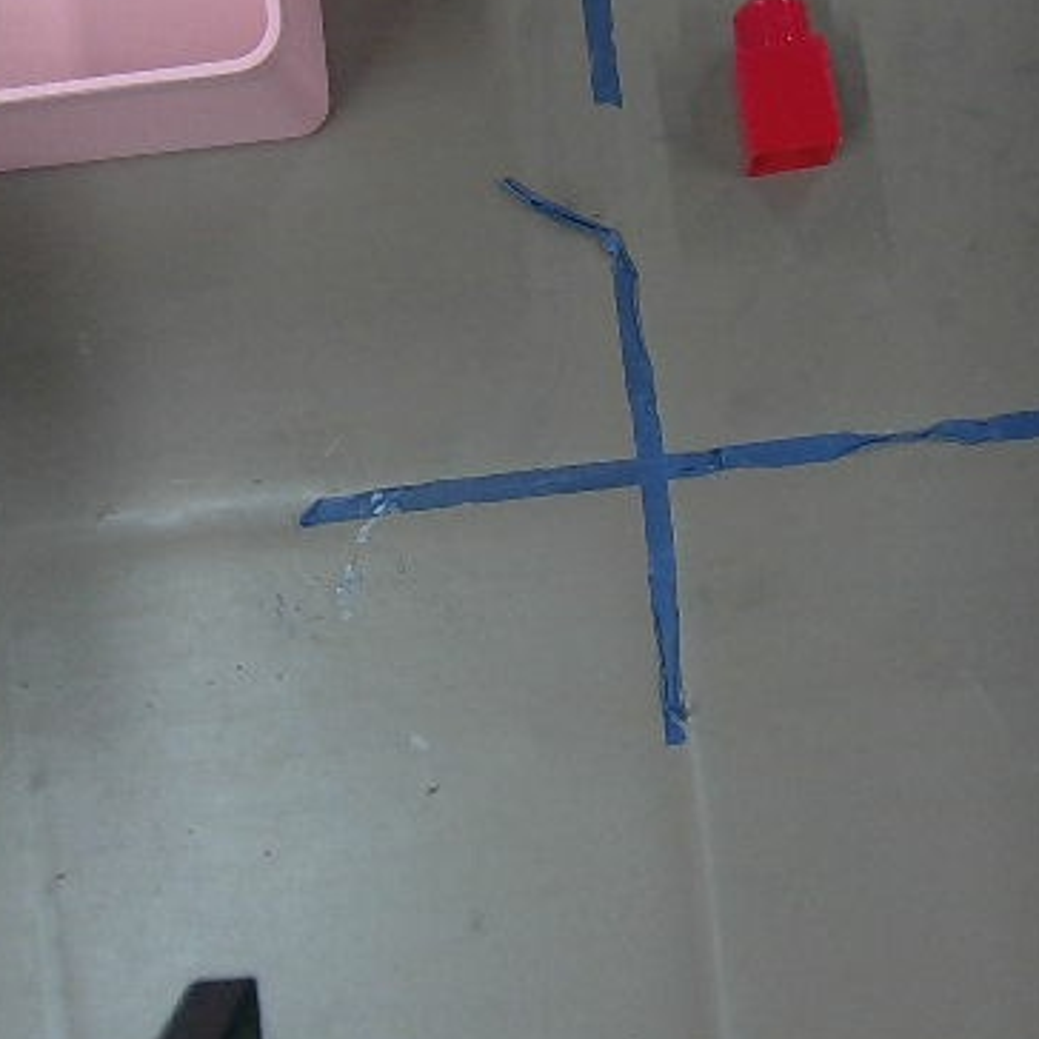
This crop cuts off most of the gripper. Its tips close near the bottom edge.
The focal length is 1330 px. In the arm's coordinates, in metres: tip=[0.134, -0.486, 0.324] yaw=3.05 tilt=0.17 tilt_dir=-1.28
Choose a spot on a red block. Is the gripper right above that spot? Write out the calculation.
Red block: at (786, 61)
Where the gripper would land: (654, 722)
Gap right in the picture ≈ 0.050 m
Gap up in the picture ≈ 0.228 m
Picture right, in the arm's axes = (cos(yaw), sin(yaw)) = (cos(3.05), sin(3.05)) = (-0.996, 0.091)
Picture up, in the arm's axes = (-sin(yaw), cos(yaw)) = (-0.091, -0.996)
Move = gap right * picture right + gap up * picture up = 0.050 * (-0.996, 0.091) + 0.228 * (-0.091, -0.996) = (-0.071, -0.223) m
New position = tip + move = (0.134, -0.486) + (-0.071, -0.223) = (0.063, -0.709) m
Length of the move = sqrt((-0.071)^2 + (-0.223)^2) = 0.234 m
Lined up (within 0.02 m)? 0.234 >= 0.02, so no
